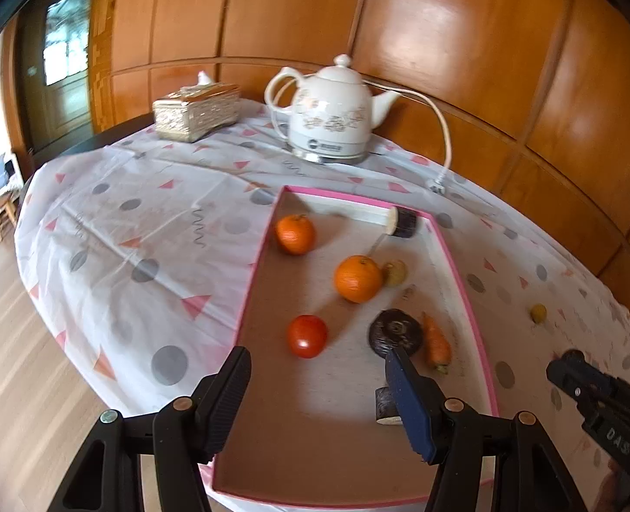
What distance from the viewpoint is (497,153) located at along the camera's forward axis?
0.418 meters

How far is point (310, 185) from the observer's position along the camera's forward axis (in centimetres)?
35.3

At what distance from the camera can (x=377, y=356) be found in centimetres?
19.1

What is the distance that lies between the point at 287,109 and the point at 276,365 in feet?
1.388

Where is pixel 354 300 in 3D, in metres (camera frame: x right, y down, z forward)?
(0.033, 0.036, 0.216)

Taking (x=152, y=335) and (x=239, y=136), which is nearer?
(x=152, y=335)

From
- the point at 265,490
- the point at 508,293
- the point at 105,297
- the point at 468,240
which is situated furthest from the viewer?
the point at 468,240

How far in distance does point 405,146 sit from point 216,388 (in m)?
0.561

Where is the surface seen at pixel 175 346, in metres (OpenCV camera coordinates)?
(-0.104, 0.065, 0.170)

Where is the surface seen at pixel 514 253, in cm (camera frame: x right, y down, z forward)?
(33.3, -1.2, 35.5)

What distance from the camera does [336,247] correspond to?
275mm

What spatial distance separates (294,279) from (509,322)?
255mm

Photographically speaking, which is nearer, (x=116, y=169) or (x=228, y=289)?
(x=228, y=289)

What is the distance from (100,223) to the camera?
0.834ft

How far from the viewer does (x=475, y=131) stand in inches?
16.46

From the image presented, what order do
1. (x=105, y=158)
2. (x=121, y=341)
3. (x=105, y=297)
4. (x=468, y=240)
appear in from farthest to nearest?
(x=105, y=158) → (x=468, y=240) → (x=105, y=297) → (x=121, y=341)

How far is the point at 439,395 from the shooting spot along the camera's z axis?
74mm

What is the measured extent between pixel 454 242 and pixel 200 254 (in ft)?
1.037

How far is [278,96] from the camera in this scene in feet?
1.599

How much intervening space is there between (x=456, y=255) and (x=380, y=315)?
184 millimetres

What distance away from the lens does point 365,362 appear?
18.6 centimetres

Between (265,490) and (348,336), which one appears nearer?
(265,490)

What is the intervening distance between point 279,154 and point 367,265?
0.307 meters
